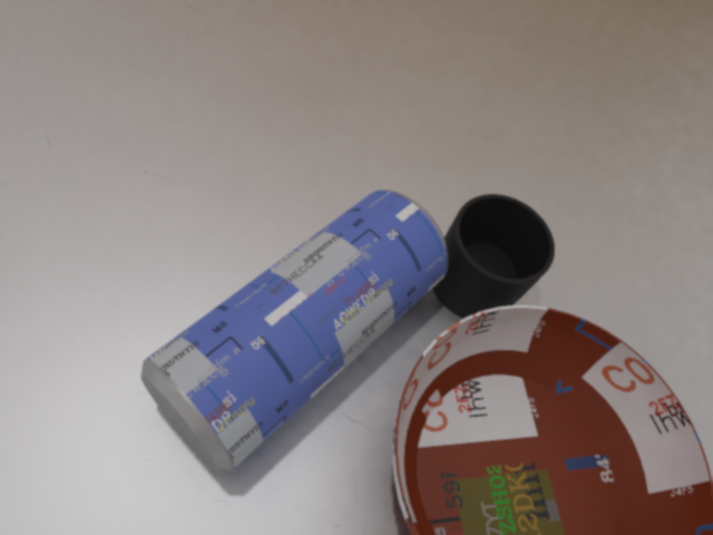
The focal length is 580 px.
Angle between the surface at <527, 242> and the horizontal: 89 deg
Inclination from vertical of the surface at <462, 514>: 90 deg
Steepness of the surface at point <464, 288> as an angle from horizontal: 89 deg
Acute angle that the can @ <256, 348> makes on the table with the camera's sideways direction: 45 deg
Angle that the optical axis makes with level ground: 59 deg
